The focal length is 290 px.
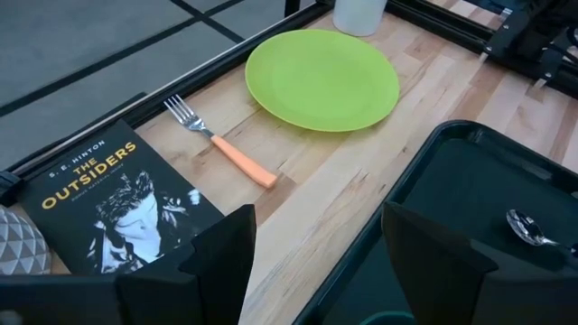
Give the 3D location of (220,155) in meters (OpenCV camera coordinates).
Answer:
(-0.097, -0.014, 0.399)

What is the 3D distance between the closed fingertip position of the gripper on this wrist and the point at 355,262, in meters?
0.24

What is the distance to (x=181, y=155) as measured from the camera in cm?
39.4

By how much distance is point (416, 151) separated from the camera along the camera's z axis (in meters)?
0.43

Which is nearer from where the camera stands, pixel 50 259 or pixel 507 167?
pixel 50 259

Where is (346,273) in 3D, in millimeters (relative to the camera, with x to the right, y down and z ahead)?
(59, 116, 313)

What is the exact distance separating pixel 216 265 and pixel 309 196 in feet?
1.02

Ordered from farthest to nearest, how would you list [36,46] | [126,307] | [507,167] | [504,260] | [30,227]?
[36,46] > [507,167] > [30,227] > [504,260] > [126,307]

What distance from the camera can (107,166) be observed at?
353 millimetres

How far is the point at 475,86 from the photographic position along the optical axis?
0.54m

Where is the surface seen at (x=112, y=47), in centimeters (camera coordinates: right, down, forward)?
(-129.1, -85.3, 208.3)

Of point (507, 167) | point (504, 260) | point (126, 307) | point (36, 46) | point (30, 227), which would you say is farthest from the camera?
point (36, 46)

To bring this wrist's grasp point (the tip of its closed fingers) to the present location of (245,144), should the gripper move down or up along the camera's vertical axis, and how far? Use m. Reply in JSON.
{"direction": "up", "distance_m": 0.049}

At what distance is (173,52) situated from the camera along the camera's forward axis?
2100 millimetres

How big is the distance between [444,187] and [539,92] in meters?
0.33

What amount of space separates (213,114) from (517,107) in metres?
0.52

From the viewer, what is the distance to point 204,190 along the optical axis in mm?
367

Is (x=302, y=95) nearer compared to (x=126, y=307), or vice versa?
(x=126, y=307)

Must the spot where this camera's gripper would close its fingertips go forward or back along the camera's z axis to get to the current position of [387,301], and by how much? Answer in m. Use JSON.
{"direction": "forward", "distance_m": 0.199}

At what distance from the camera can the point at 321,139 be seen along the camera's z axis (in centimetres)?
43.0

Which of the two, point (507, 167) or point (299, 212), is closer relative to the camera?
point (299, 212)

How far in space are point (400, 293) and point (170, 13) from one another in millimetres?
2753

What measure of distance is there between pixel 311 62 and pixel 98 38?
2.29m

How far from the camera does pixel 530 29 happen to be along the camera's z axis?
0.52 m

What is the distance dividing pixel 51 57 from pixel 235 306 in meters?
2.60

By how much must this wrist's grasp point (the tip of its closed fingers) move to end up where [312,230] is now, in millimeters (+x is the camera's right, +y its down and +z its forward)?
(15, 58, 238)

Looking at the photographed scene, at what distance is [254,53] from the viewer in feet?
1.64
